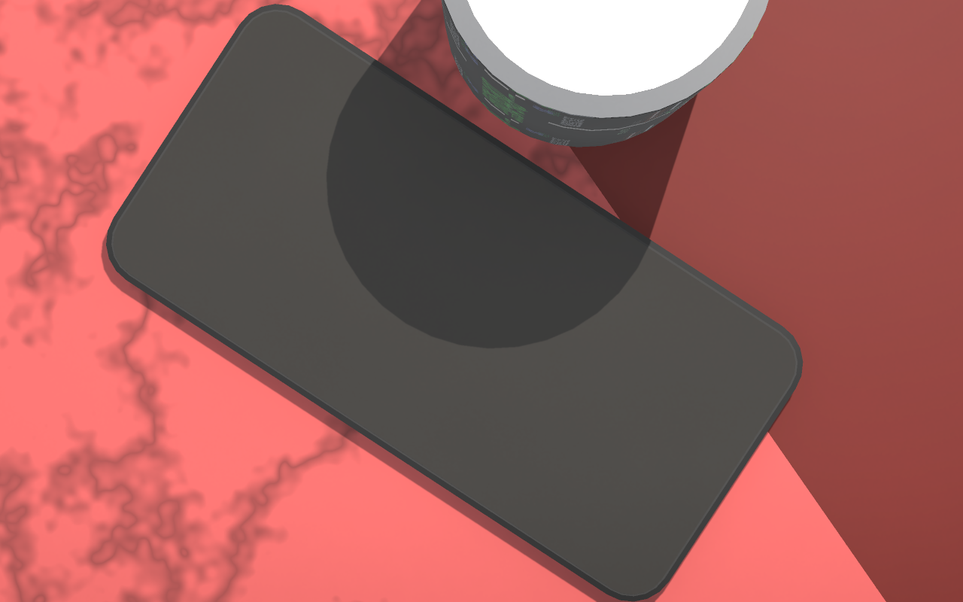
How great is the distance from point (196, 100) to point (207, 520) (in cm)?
10.2

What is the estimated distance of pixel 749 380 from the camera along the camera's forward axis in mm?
573

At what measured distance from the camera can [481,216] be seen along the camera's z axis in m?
0.573

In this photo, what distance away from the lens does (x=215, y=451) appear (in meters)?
0.582

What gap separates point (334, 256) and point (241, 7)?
65mm

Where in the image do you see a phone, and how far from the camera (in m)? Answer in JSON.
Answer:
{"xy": [454, 302], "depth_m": 0.573}

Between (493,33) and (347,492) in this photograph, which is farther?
(347,492)

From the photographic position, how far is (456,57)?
1.802 feet

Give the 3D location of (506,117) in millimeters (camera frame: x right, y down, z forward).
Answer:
(6, -42, 550)

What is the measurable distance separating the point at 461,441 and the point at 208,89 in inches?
4.07

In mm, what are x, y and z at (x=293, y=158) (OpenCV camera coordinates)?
(-45, -34, 572)

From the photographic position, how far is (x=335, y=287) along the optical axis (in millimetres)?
573

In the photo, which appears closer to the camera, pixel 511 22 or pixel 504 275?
pixel 511 22

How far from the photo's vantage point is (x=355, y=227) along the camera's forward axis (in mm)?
573

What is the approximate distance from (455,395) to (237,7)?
0.353 feet

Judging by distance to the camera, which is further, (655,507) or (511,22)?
(655,507)

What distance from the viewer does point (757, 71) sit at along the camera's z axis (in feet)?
1.905

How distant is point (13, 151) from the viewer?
22.86 inches
